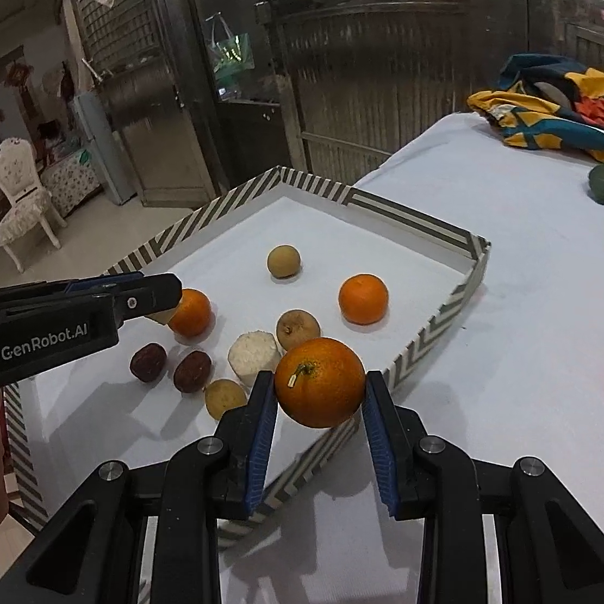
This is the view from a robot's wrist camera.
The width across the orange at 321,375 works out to 3.1 centimeters.
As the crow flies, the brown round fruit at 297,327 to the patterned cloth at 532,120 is 44.0 centimeters.
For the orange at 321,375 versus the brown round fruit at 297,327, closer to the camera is the orange.
